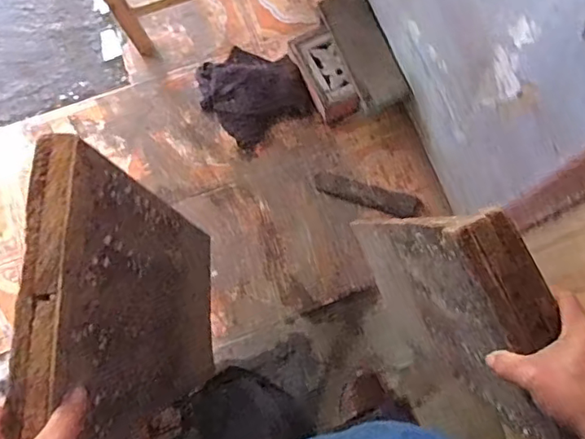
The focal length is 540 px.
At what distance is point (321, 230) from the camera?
149.4cm

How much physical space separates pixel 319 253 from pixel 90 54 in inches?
38.73

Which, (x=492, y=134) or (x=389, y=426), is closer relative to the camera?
(x=389, y=426)

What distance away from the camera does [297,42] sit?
4.900 feet

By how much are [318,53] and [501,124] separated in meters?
0.661

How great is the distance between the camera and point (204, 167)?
1552 mm

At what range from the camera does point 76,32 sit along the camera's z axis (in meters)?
1.744

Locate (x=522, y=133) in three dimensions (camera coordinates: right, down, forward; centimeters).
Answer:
(40.9, -15.4, 92.6)

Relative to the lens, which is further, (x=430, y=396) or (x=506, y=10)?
(x=430, y=396)

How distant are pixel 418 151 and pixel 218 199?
0.580m

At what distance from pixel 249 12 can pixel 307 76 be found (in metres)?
0.356

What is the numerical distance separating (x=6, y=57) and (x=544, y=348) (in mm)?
1810

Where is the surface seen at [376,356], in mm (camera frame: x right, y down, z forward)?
(216, 343, 1399)

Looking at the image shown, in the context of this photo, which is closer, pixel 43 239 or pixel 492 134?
pixel 43 239

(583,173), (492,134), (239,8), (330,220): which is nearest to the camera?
(583,173)

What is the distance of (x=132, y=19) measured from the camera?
4.981ft

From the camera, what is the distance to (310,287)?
1.466 m

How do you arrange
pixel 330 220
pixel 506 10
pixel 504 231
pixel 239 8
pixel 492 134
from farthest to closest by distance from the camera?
pixel 239 8
pixel 330 220
pixel 492 134
pixel 506 10
pixel 504 231

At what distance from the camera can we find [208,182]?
1.540 metres

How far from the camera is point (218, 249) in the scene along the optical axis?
4.940ft

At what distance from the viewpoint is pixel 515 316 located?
0.516 meters

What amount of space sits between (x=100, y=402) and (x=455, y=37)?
890 mm

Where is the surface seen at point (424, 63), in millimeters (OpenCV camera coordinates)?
(317, -374, 1246)
